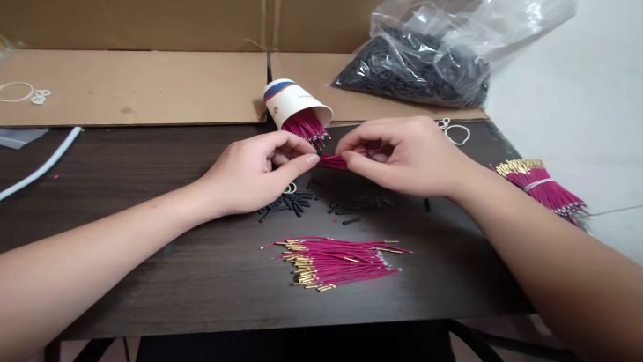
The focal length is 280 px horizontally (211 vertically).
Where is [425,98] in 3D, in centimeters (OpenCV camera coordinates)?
(14.5, -15.5, 41.8)

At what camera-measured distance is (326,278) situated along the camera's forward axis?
276 mm

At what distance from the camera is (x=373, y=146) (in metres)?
0.33

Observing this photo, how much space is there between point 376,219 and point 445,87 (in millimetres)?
252

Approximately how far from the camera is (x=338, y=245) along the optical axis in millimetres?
296

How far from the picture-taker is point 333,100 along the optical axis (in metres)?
0.42

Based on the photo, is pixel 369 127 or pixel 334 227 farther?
pixel 334 227

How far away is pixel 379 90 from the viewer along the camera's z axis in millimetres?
423

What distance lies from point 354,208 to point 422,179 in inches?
3.84

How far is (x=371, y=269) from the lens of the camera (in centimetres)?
29.1

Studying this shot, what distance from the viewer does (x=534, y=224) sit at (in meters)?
0.26

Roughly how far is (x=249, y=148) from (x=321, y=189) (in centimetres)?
11.7

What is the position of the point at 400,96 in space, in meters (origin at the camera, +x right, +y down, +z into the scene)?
(0.113, -0.164, 0.425)

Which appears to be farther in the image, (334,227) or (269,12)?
(269,12)

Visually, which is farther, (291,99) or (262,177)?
(291,99)

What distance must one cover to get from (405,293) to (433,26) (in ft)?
1.32

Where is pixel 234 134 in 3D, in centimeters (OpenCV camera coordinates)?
(-11.8, -8.3, 36.5)

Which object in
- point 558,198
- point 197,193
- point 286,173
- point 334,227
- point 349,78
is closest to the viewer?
point 197,193

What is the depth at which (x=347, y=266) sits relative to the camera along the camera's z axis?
0.28m

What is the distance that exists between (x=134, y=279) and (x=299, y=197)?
0.20 metres

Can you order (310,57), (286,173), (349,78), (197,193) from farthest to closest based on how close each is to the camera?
1. (310,57)
2. (349,78)
3. (286,173)
4. (197,193)

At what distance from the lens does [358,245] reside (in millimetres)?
303

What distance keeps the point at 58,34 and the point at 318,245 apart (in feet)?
1.76
